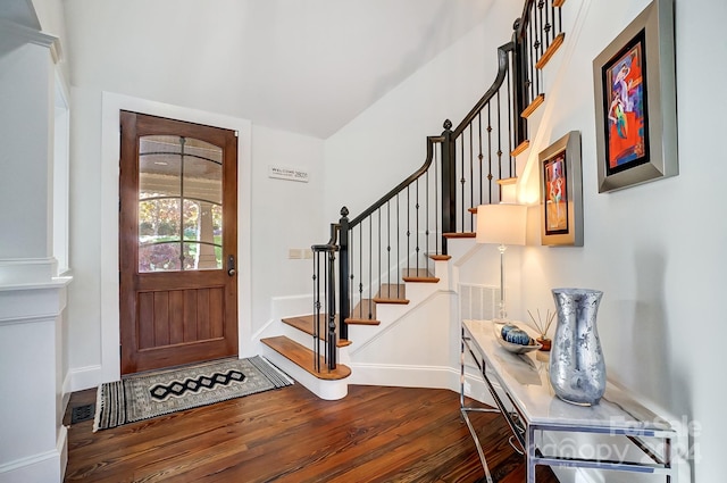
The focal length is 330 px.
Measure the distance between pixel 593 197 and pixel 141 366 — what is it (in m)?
3.70

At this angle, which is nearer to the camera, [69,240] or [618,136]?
[618,136]

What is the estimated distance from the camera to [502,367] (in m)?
1.44

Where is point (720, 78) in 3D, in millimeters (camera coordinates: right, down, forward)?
(909, -413, 847)

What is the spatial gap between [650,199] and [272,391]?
9.08 feet

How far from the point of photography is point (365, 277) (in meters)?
4.05

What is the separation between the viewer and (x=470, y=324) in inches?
86.5

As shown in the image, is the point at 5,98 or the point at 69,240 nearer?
the point at 5,98

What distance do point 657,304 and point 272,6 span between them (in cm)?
315

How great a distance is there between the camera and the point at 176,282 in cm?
322

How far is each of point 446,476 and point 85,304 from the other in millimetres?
3066

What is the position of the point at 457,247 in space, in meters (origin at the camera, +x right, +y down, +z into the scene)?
(0.77, 0.05, 2.74)

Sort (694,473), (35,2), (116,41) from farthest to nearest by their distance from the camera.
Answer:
(116,41)
(35,2)
(694,473)

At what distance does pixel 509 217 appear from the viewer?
2.00 m

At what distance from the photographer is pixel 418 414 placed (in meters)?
2.38

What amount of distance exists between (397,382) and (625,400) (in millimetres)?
1938

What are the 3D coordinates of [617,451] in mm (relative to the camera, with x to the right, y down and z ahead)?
(982, 813, 1288)

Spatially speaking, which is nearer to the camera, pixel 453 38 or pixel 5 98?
pixel 5 98

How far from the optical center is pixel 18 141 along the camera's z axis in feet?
5.51

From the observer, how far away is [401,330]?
2867mm

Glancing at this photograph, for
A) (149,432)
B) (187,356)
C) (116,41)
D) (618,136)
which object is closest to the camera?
(618,136)

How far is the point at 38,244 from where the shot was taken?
1.70 meters

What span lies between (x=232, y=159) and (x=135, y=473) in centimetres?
272
